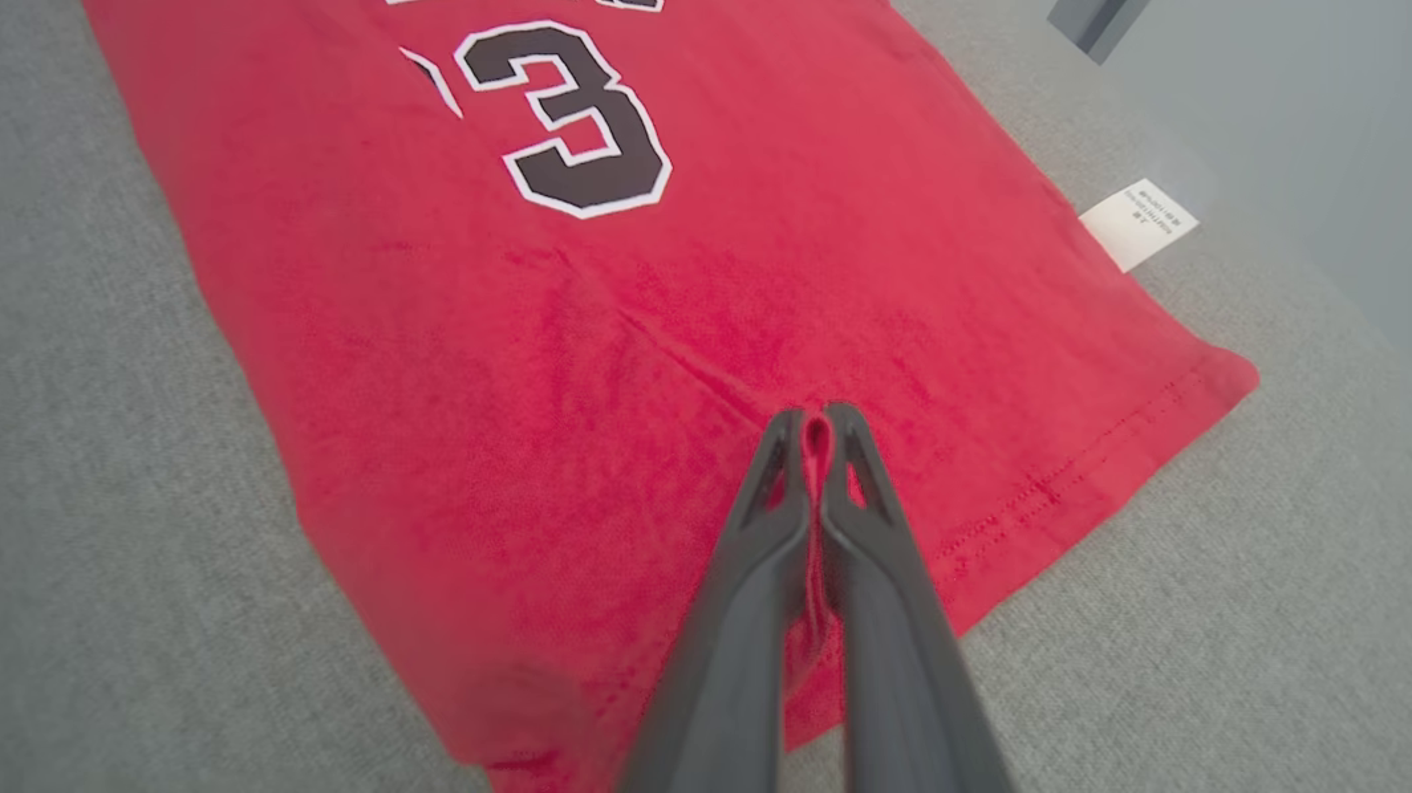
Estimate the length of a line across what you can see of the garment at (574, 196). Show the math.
Real size ≈ 22.8 cm
Endpoints: (233, 345), (925, 43)
Size in the image = sqrt((925 - 233)^2 + (345 - 43)^2) = 755 px
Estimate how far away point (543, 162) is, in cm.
16.7
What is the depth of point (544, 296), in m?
0.148
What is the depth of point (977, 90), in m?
0.260
